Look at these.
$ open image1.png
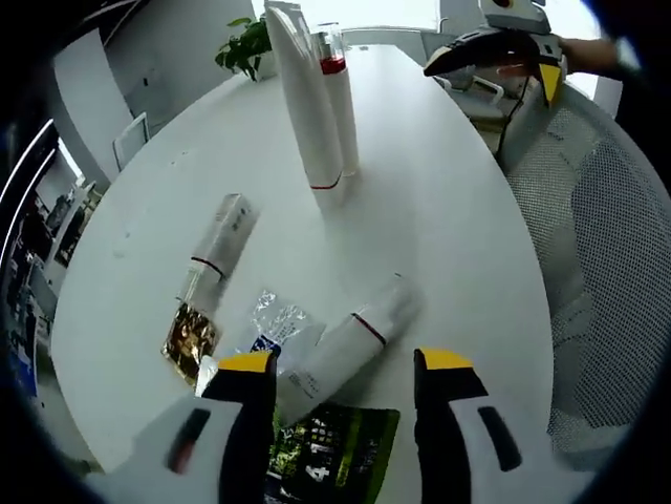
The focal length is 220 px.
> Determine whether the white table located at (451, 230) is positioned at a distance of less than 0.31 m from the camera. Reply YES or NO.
YES
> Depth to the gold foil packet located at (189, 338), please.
0.159 m
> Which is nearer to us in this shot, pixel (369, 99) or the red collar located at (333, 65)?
the red collar located at (333, 65)
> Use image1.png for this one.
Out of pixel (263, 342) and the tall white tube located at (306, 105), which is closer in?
the tall white tube located at (306, 105)
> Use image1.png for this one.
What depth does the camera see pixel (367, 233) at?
0.196 m
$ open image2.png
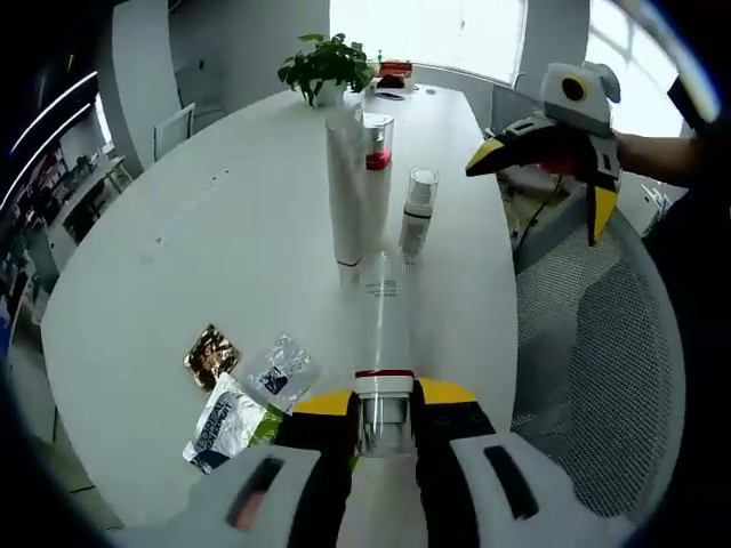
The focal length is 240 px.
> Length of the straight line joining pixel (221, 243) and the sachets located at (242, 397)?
0.237 m
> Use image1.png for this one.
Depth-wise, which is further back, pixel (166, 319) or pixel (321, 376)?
pixel (166, 319)
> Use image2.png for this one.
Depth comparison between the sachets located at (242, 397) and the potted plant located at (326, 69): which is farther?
the potted plant
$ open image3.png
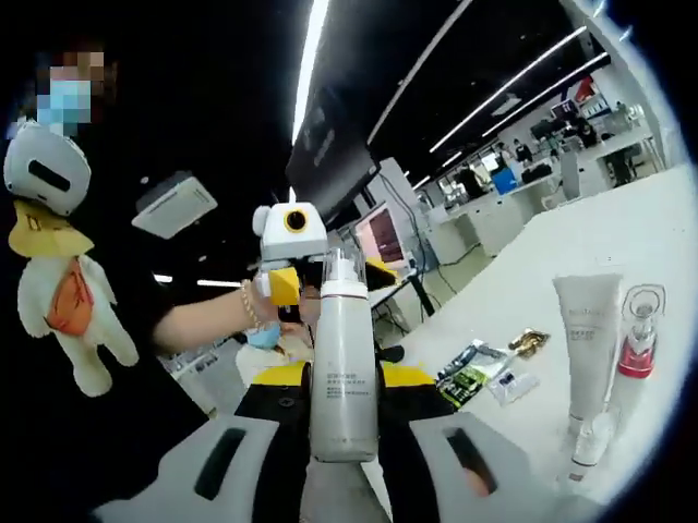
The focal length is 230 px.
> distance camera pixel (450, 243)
3.570 m
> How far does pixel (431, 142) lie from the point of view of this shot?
4.672 m
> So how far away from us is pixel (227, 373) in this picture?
0.775 m
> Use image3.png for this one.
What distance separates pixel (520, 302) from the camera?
0.404 m
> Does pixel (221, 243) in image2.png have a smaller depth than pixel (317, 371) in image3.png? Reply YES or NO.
NO
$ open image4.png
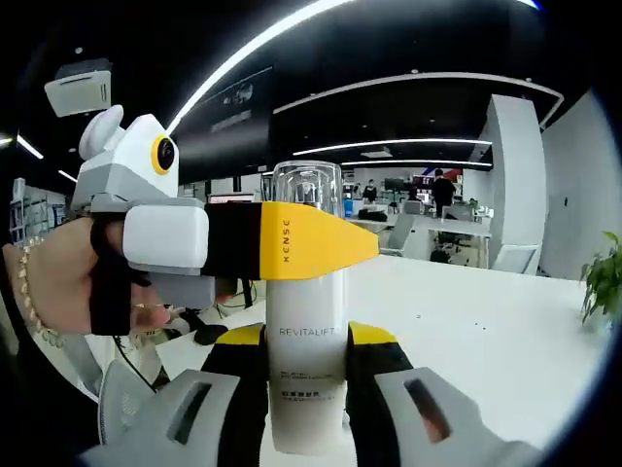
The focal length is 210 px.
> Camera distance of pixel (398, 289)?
0.737 m
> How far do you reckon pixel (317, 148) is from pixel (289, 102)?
2.554 m
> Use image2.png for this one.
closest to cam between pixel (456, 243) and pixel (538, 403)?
pixel (538, 403)
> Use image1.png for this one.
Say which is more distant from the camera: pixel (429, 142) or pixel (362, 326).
pixel (429, 142)
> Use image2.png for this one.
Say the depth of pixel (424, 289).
0.281 m
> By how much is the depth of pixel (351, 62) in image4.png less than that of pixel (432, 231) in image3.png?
1.679 m
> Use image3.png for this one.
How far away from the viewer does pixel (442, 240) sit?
3.574 m
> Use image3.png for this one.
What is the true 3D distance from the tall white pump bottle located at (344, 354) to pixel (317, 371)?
0.014 m
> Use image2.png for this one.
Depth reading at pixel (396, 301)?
0.126 m
